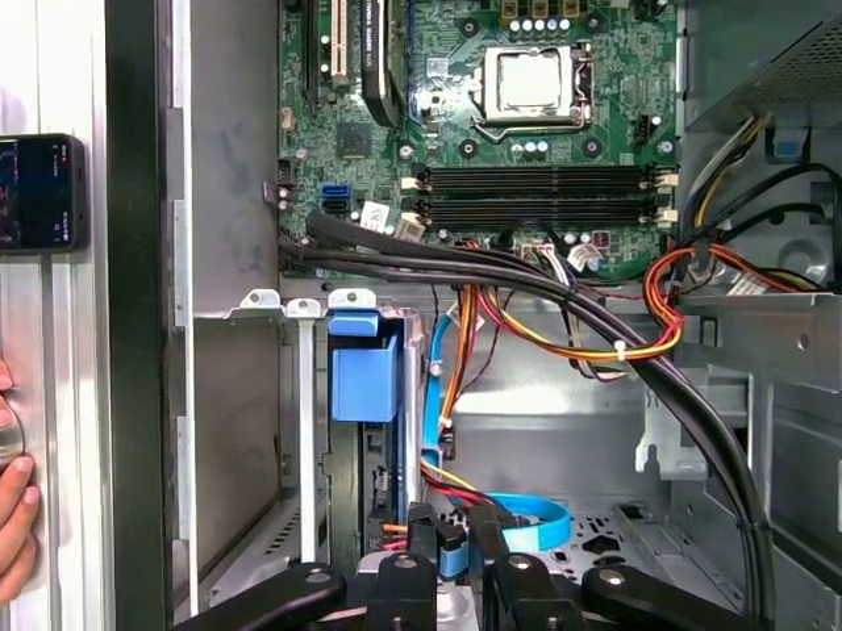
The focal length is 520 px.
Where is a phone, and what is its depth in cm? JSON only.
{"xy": [42, 164], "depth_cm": 35.0}
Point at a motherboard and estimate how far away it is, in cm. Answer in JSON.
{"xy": [495, 124], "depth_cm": 32.0}
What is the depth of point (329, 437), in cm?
19.4
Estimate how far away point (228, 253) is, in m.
0.270
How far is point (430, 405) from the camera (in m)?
0.268
